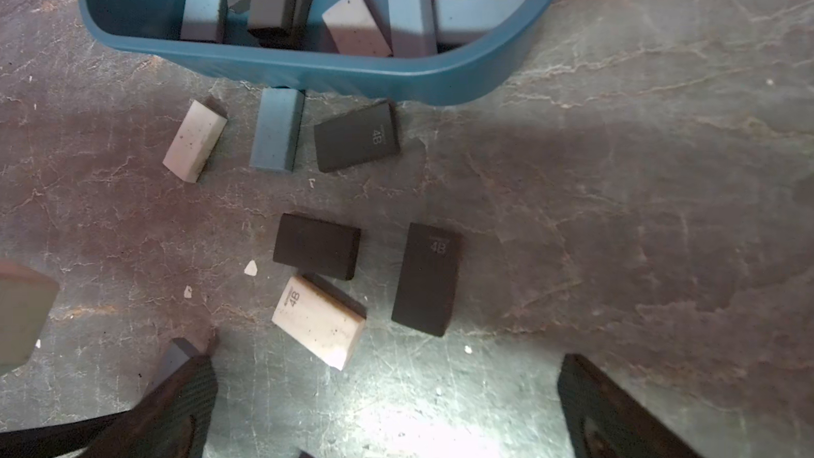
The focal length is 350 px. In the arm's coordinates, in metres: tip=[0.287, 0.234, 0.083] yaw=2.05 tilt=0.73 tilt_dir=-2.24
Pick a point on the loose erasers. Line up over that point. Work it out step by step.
Loose erasers: pixel (317, 320)
Where the gripper would land: (438, 332)
Offset right in the picture ≈ -0.061 m
Offset up in the picture ≈ 0.001 m
Picture right, in the arm's axes = (cos(yaw), sin(yaw)) = (cos(2.05), sin(2.05)) = (-0.461, 0.887)
Picture up, in the arm's axes = (-sin(yaw), cos(yaw)) = (-0.887, -0.461)
Move = offset right × picture right + offset up × picture up = -0.061 × (-0.461, 0.887) + 0.001 × (-0.887, -0.461) = (0.027, -0.055) m
Target = tip + move = (0.287, 0.234) + (0.027, -0.055) = (0.314, 0.179) m
Length of the move = √(0.027² + (-0.055)²) = 0.061 m
Lined up already (within 0.02 m)? 0.061 ≥ 0.02, so no
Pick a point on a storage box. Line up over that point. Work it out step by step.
Storage box: pixel (327, 69)
Where the gripper would land: (438, 332)
Offset right in the picture ≈ -0.027 m
Offset up in the picture ≈ 0.094 m
Picture right, in the arm's axes = (cos(yaw), sin(yaw)) = (cos(2.05), sin(2.05)) = (-0.461, 0.887)
Picture up, in the arm's axes = (-sin(yaw), cos(yaw)) = (-0.887, -0.461)
Move = offset right × picture right + offset up × picture up = -0.027 × (-0.461, 0.887) + 0.094 × (-0.887, -0.461) = (-0.071, -0.067) m
Target = tip + move = (0.287, 0.234) + (-0.071, -0.067) = (0.216, 0.167) m
Length of the move = √((-0.071)² + (-0.067)²) = 0.098 m
Lined up already (within 0.02 m)? 0.098 ≥ 0.02, so no
